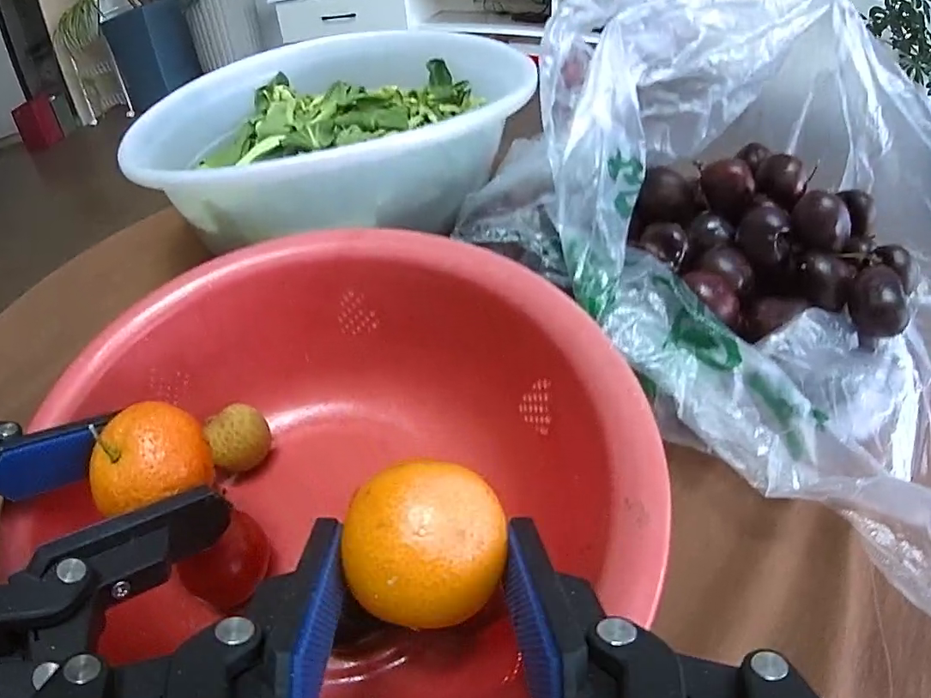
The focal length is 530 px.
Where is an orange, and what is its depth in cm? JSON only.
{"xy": [422, 545], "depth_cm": 10.0}
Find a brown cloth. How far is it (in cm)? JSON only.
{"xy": [761, 573], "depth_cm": 15.1}
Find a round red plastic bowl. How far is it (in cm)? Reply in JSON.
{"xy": [379, 348], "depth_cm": 20.1}
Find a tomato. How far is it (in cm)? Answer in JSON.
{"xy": [227, 573], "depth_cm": 14.3}
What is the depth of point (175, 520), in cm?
11.5
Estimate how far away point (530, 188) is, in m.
0.20
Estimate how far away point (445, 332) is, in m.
0.19
